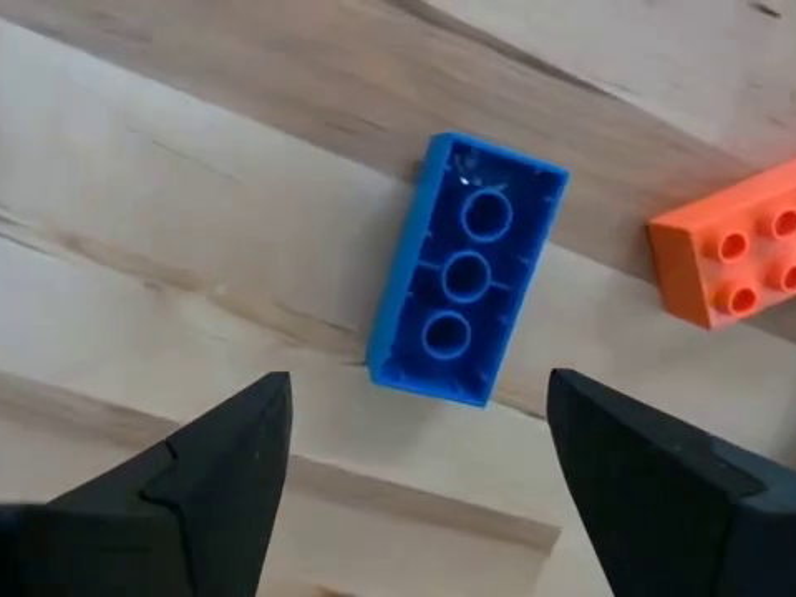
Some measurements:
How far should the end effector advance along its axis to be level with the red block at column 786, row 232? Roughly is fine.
roughly 5 cm
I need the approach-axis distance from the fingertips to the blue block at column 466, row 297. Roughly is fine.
roughly 3 cm
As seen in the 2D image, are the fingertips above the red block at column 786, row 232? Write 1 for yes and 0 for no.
0
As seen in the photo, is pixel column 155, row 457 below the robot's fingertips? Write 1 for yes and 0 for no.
1
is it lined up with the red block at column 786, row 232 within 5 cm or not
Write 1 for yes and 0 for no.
0
